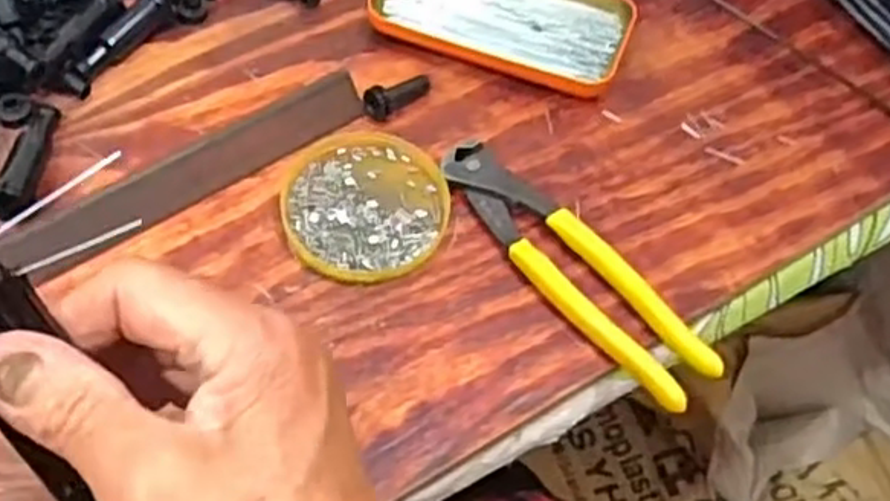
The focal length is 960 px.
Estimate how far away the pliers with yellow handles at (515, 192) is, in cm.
46.3
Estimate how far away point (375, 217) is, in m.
0.48
